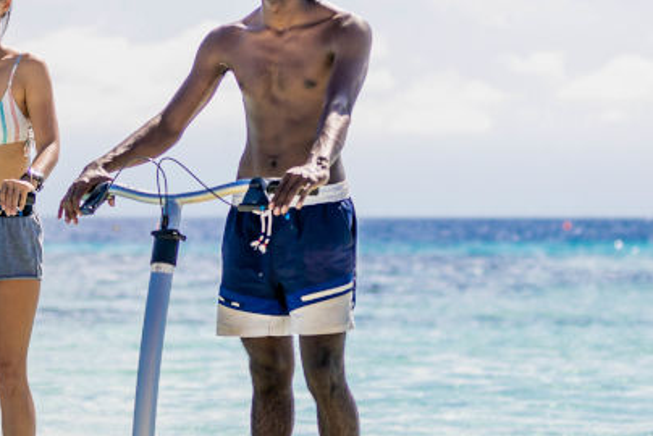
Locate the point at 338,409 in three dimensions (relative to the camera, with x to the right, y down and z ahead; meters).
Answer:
(0.04, 0.63, 5.13)

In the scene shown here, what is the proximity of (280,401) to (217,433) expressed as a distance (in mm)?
4979

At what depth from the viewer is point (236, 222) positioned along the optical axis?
5.06 metres

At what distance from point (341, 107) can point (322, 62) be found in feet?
0.98

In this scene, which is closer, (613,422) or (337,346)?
(337,346)

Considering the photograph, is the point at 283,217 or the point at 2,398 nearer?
the point at 283,217

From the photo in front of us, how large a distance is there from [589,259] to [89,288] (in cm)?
2489

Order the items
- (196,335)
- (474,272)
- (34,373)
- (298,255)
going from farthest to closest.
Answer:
(474,272)
(196,335)
(34,373)
(298,255)

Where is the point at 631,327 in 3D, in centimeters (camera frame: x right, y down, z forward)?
(390, 140, 2012)

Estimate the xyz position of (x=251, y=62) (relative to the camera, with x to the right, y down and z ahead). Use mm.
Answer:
(-252, -523, 5135)

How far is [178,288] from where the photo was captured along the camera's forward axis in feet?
93.3

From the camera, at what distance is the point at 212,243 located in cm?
7841

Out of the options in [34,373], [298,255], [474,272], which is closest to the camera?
[298,255]

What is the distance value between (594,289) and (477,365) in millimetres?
15223

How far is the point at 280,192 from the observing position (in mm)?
4169

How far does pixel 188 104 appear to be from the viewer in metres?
5.19

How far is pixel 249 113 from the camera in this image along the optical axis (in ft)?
16.9

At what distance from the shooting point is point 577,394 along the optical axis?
12.6m

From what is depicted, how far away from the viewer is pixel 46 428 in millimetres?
10382

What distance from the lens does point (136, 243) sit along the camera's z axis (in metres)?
71.4

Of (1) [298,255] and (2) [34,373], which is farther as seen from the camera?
(2) [34,373]

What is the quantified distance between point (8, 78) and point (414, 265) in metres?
37.3

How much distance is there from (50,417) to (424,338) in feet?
25.2
